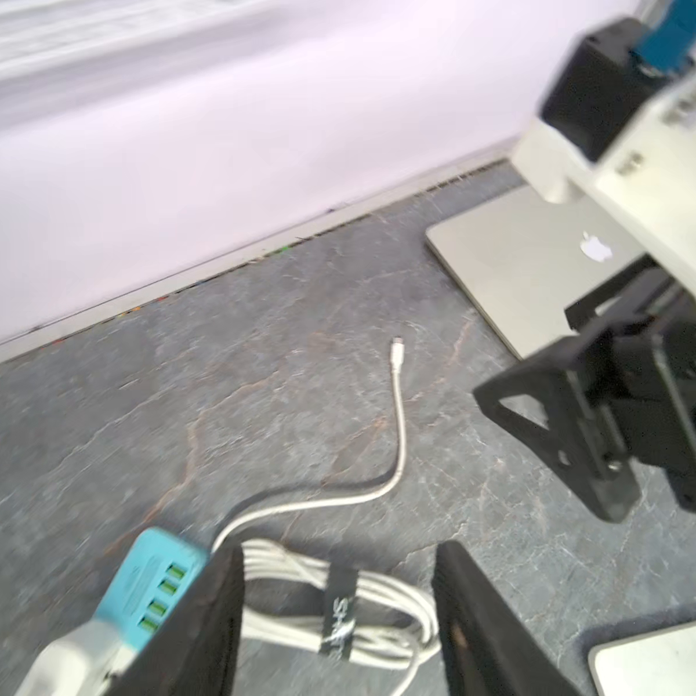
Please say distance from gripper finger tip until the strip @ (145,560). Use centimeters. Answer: 24.1
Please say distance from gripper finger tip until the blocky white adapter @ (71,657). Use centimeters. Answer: 23.2
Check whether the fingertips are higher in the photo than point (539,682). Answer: yes
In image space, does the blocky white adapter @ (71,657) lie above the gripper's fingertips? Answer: no
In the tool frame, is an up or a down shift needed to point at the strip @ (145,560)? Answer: down
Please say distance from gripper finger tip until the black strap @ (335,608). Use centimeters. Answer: 20.4
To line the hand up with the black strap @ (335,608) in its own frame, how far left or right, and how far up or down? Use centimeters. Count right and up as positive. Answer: (0.5, -18.0)
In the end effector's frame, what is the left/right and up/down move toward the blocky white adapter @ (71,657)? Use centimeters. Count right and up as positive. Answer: (-14.9, -16.6)
